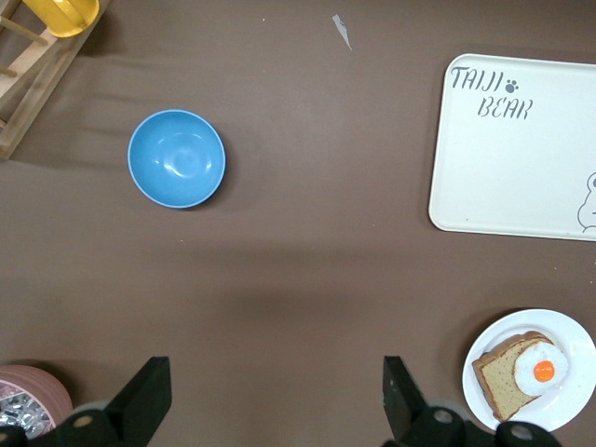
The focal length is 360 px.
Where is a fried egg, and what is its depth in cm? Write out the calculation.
Location: (541, 367)
Opposite edges: (515, 383), (562, 353)
Span in the image = √((562 - 515)² + (383 - 353)²) = 56 px
Actual span ≈ 9.0 cm
Distance from the camera = focal length × actual span / span in the image = 360 × 9.0 / 56 = 57.9 cm
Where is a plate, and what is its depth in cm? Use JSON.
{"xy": [563, 400], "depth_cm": 60.1}
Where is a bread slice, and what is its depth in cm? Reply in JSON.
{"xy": [494, 368], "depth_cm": 57.5}
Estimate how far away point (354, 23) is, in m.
0.53
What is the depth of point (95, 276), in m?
0.57
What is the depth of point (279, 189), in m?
0.56
